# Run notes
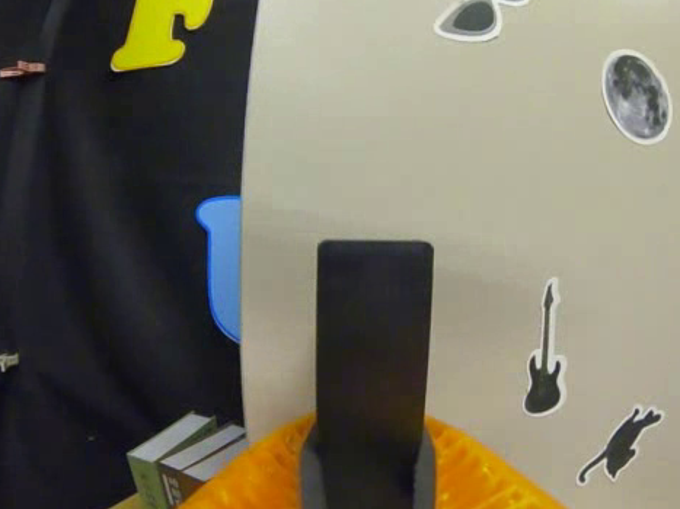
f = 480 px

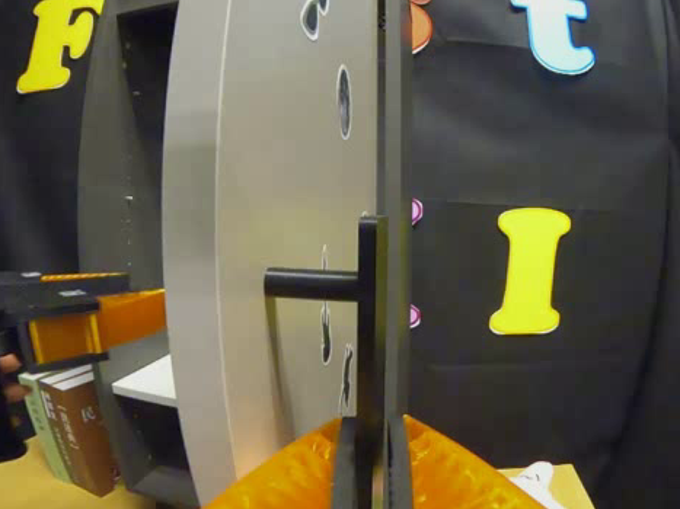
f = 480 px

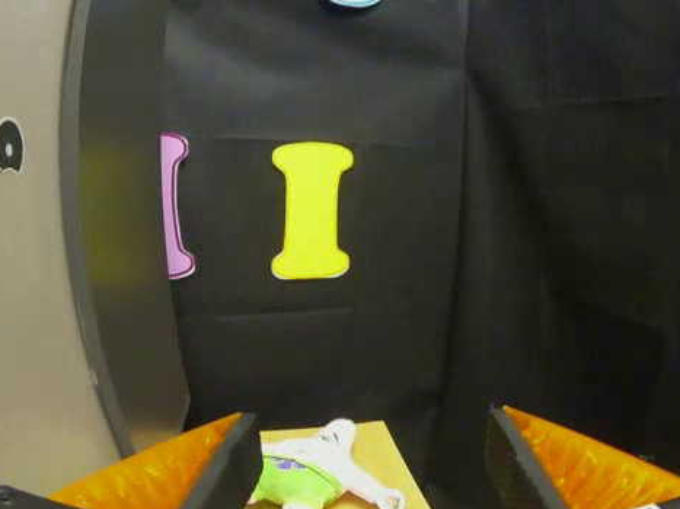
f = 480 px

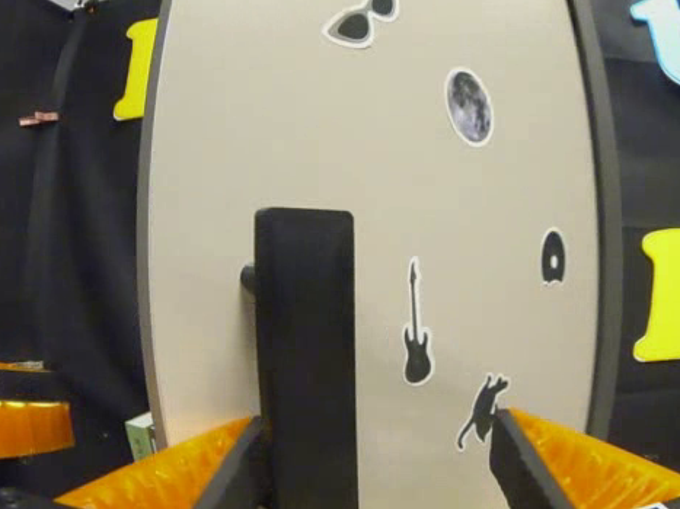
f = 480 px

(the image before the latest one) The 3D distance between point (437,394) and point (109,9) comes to 1.083 m.
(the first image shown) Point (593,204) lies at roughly 0.167 m from the camera.
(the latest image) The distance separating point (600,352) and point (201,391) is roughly 0.318 m.
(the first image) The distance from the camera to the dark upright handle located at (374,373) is 0.130 m.
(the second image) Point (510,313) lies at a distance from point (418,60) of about 0.607 m.
